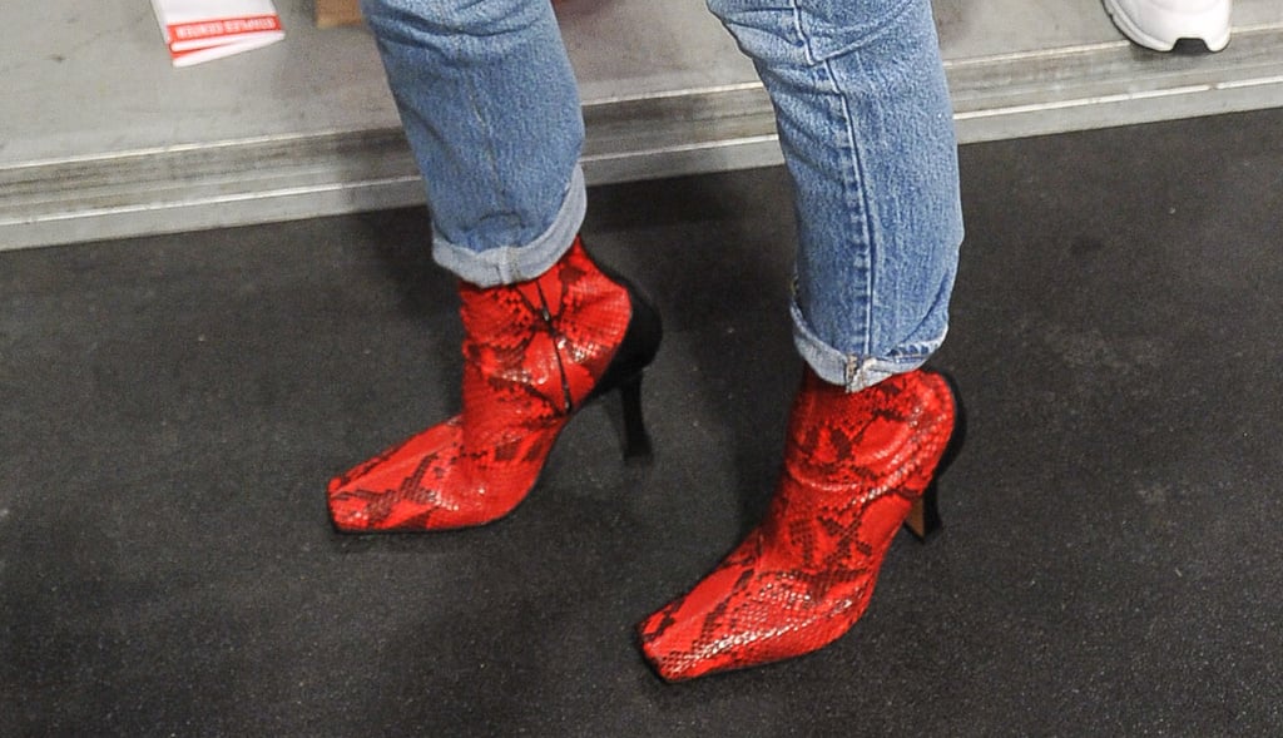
Depth to the black stiletto heel at [930, 495], please. Answer in m. Just the number.
1.25
Depth to the cuffed jean hem at [519, 253], please. Answer in m. Just the number.
1.15
Depth to the red snakeskin ankle boot at [511, 401], please. Answer in m. Just the number.
1.25
Depth to point [1192, 513], please. Answer in m. Just the number.
1.31
Depth to point [992, 460], please. Answer in m. Just the number.
1.36
Depth to point [1060, 583], please. Answer in m. Just the number.
1.27
i need the depth for point [1165, 442]
Answer in m. Just the number.
1.36
